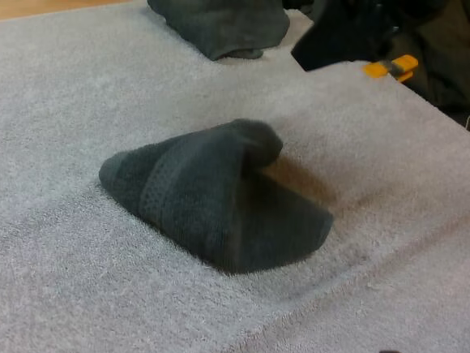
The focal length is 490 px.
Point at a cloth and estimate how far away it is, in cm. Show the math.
Position in the image: (222, 27)
Endpoints: (174, 30), (287, 30)
Apparent span = 287 - 174 = 113 px
Real span ≈ 14.6 cm
Distance = focal length × real span / apparent span = 490 × 14.6 / 113 = 63.3 cm
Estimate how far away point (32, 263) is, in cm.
36.1
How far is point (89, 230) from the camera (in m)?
0.389
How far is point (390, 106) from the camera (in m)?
0.585
